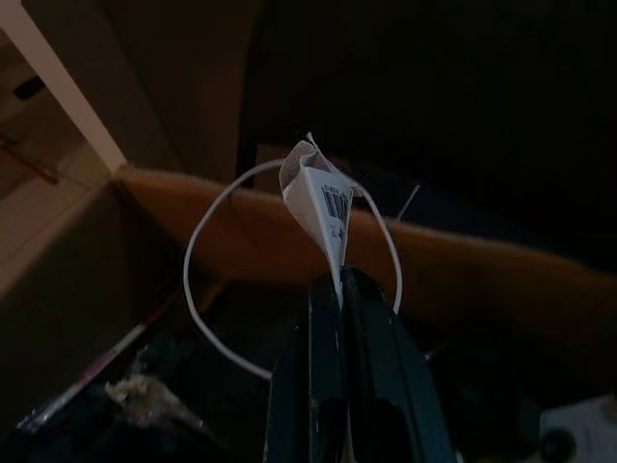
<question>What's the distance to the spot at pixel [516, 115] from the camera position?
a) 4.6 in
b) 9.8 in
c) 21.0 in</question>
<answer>b</answer>
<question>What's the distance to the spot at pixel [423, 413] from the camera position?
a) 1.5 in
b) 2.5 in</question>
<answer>b</answer>
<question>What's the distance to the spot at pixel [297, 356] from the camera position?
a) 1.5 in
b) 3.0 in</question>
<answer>b</answer>
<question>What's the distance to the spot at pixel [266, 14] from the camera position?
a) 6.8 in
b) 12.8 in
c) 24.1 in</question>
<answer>b</answer>
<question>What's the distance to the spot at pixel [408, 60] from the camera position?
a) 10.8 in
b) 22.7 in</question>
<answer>a</answer>
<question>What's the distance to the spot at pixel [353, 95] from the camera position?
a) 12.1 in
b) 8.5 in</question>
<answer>a</answer>
